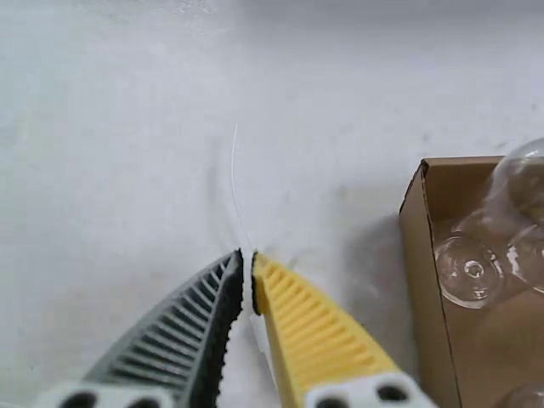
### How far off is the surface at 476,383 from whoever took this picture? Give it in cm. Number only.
17.6

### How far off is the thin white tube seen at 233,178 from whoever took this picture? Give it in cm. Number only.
22.3

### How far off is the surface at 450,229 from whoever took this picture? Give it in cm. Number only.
20.5

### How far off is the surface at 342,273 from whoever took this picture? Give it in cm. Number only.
19.5

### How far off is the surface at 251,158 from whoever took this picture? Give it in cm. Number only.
23.0

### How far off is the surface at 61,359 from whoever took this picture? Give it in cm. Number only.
18.0

